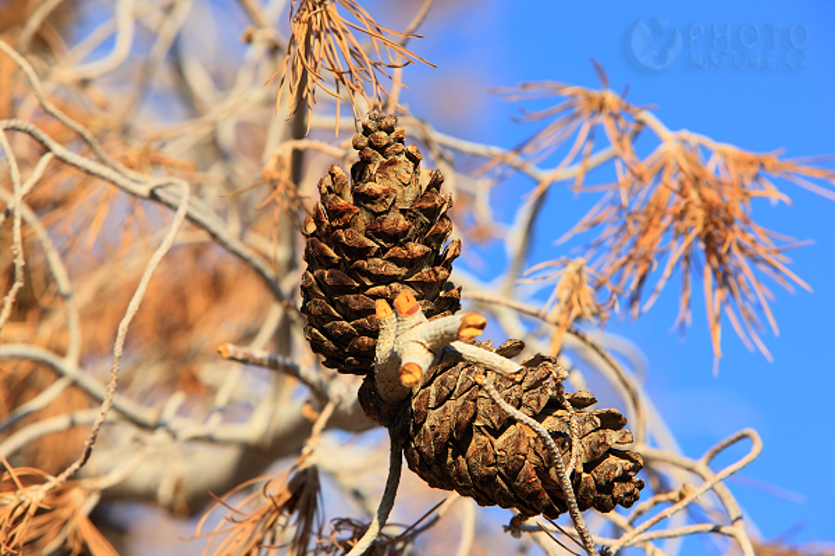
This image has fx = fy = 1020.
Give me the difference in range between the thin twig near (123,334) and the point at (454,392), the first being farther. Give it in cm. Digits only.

4.9

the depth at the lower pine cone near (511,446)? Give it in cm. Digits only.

27.5

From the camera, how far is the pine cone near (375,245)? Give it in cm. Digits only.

29.6

